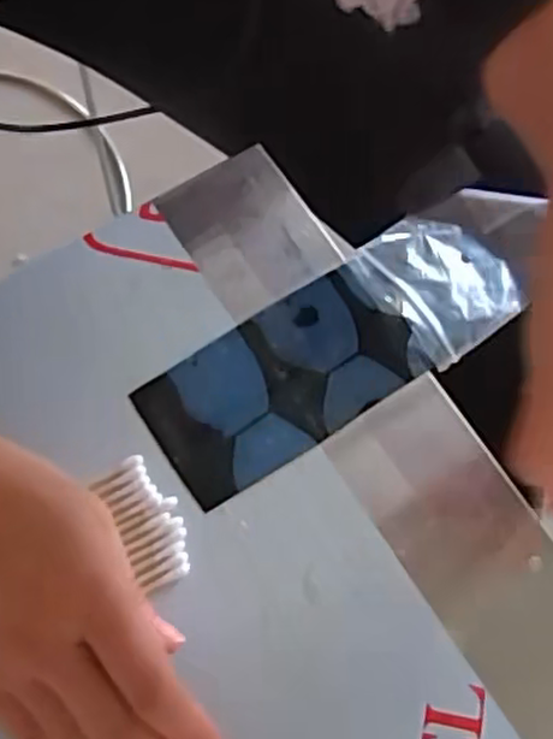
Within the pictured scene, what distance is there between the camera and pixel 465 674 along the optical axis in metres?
0.313

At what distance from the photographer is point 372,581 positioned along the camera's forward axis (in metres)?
0.321

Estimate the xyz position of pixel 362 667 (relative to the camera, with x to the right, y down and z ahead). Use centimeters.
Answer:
(3.3, 11.5, 30.8)

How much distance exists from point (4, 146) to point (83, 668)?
0.720 m

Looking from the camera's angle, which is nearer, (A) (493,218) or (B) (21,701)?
(B) (21,701)

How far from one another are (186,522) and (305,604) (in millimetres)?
57

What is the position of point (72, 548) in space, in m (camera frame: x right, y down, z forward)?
(-0.071, 0.062, 0.274)

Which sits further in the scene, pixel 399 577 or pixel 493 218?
pixel 493 218

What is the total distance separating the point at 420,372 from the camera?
0.352m

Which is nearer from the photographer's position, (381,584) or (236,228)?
(381,584)

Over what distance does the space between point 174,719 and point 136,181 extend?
2.308 feet

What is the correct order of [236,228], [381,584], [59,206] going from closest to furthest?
[381,584] → [236,228] → [59,206]

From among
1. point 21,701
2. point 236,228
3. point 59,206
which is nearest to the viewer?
point 21,701

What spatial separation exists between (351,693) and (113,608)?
0.333 feet

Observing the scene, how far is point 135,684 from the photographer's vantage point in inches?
10.38

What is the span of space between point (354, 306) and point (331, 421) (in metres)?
0.054

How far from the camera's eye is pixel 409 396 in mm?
349

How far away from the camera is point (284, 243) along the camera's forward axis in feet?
1.199

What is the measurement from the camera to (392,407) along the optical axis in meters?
0.346

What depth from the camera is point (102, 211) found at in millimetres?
868

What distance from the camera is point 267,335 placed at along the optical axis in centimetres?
35.0

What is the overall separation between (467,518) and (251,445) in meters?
0.094

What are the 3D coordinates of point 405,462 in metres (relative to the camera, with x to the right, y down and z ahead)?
(0.054, 0.040, 0.341)
